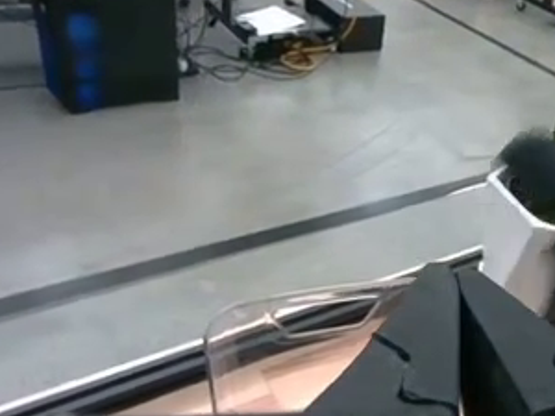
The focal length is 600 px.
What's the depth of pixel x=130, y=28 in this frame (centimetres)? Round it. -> 259cm
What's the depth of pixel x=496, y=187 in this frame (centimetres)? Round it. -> 47cm
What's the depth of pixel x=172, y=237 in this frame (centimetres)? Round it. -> 205cm
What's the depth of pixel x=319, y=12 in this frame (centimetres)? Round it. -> 356cm
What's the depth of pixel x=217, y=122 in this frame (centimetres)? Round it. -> 271cm
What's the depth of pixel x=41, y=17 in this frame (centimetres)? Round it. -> 253cm
